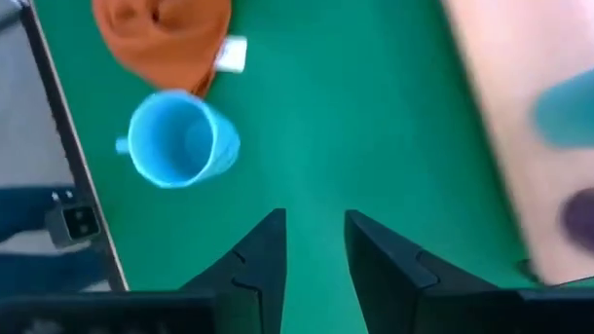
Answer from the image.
Tell me the distance from the camera to the small white tag at pixel (231, 54). [cm] A rough figure will do. Reply in plain English.
Roughly 39cm.

Tell me the distance from the camera to the surface at (372, 163). [cm] A rough figure will do. Reply in plain English.
Its depth is about 37cm.

I'd like to know the distance between the small white tag at pixel (231, 54) and the surface at (524, 263). [cm] A rough figure will do. Reply in plain English.
42cm

Could you estimate how far the surface at (524, 263) is from the camera? [cm] A rough figure will do. Reply in plain English.
The depth is 35cm.

